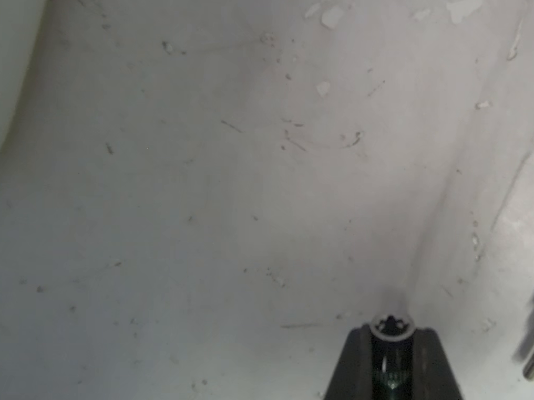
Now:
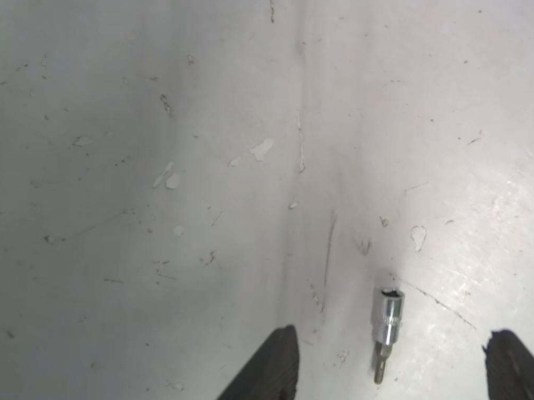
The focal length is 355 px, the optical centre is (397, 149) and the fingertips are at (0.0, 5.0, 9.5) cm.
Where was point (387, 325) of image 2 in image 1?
out of view
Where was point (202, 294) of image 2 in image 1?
[333, 183]
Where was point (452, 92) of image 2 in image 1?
out of view
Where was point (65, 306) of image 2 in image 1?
[172, 138]
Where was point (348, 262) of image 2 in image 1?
out of view
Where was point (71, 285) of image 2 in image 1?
[183, 115]
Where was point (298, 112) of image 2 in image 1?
out of view
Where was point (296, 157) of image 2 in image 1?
[509, 36]
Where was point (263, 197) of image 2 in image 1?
[445, 78]
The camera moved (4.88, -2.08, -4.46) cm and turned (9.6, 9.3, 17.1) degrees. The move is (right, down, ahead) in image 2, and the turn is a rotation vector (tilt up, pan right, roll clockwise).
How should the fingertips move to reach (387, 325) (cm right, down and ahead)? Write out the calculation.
Same point in image 1: out of view, so can't triangulate
Estimated depth ≈ 14.0 cm
Right of the camera ≈ -0.4 cm
Down from the camera ≈ 6.5 cm
Offset = (right, down, depth) − fingertips = (-0.4, 6.5, 14.0) − (0.0, 5.0, 9.5) = (-0.4, 1.5, 4.5) cm
If I closed now, would that point be between the fingertips? no
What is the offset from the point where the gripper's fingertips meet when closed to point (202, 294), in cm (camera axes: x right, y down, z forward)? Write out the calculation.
Same point in image 1: (333, 183)
Lens distortion: small
Corrected for the turn = (333, 183) rotated by (-9.6, -9.3, -17.1) degrees = (292, 275)
Disparity in x = 292 − 202 = 90 px
Pixels from centre = 292 − 397 = -105 px
Depth = (focal length × move right − pixels from centre × move ahead) ÷ disparity = (355 × 4.88 − (-105) × (-4.46)) ÷ 90 = (1732.4 − 468.3) ÷ 90 = 1264.1 ÷ 90 = 14.0 cm
Right of the camera ≈ -7.7 cm
Down from the camera ≈ 5.4 cm
Offset = (right, down, depth) − fingertips = (-7.7, 5.4, 14.0) − (0.0, 5.0, 9.5) = (-7.7, 0.4, 4.5) cm
If I closed now, would that point be between the fingertips? no
